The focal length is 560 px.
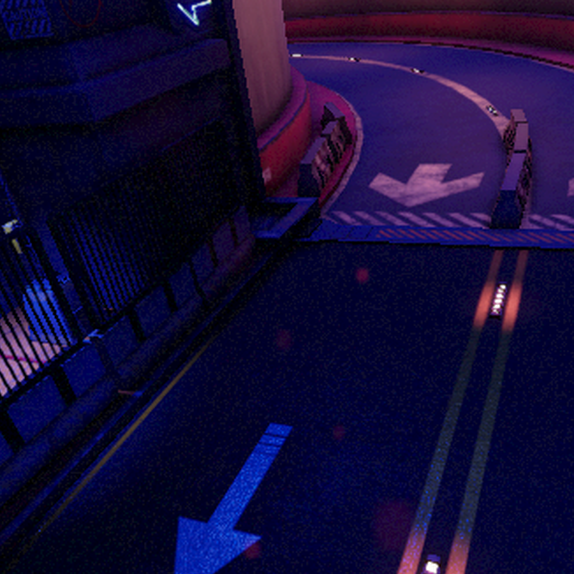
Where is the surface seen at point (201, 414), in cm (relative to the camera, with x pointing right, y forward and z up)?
(-129, 841, -198)

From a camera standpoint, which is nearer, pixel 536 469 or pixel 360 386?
pixel 536 469

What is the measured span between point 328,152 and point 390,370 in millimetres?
10190

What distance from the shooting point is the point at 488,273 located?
1095cm

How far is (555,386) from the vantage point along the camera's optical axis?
773 centimetres

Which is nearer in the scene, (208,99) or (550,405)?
(550,405)

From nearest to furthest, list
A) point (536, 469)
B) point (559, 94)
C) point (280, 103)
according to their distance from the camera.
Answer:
1. point (536, 469)
2. point (280, 103)
3. point (559, 94)

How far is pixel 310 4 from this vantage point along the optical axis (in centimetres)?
4840

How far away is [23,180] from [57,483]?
5907 mm

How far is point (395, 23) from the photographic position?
139ft

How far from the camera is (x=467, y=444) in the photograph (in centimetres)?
698

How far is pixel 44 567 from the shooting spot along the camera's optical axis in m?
6.28

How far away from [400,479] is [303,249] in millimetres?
7440

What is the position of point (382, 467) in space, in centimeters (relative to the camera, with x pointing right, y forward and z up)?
(123, 685, -232)

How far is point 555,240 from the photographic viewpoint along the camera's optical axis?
38.1 ft

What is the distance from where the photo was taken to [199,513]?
6.65m

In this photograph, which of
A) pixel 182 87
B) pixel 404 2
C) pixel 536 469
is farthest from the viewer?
pixel 404 2

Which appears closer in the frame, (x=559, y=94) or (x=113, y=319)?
(x=113, y=319)

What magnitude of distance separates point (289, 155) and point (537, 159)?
23.3 feet

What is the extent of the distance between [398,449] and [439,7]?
38326 millimetres

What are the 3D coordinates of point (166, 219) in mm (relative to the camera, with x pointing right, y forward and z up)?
(-2017, 10066, 1043)

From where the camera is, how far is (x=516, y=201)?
1245cm

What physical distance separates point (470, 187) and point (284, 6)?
1581 inches
